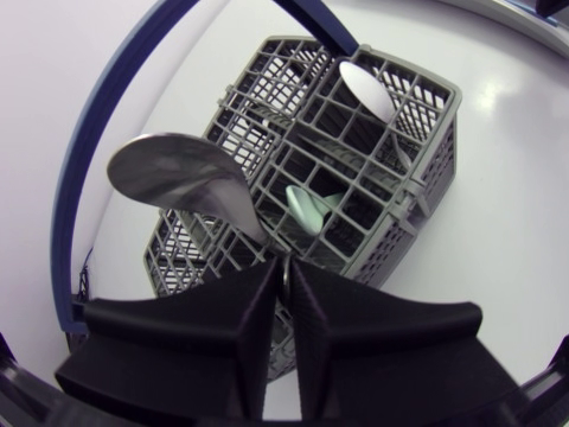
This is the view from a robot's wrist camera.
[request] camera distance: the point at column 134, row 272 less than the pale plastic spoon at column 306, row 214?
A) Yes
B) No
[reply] B
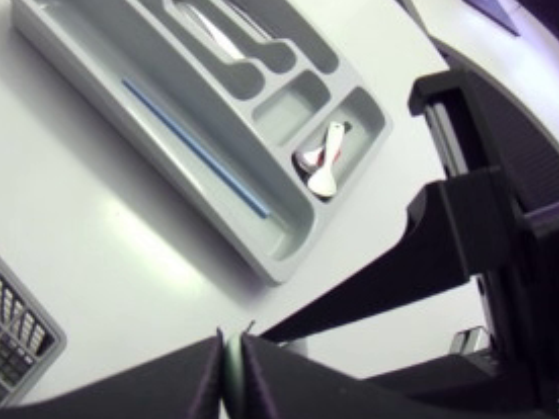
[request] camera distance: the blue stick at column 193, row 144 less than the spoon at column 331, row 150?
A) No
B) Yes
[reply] B
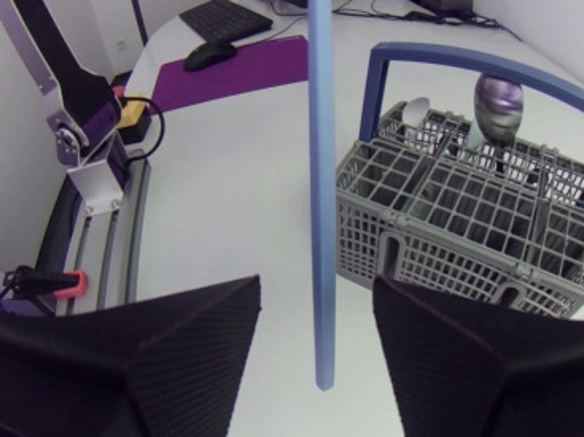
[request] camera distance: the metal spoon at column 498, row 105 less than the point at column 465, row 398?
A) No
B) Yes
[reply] A
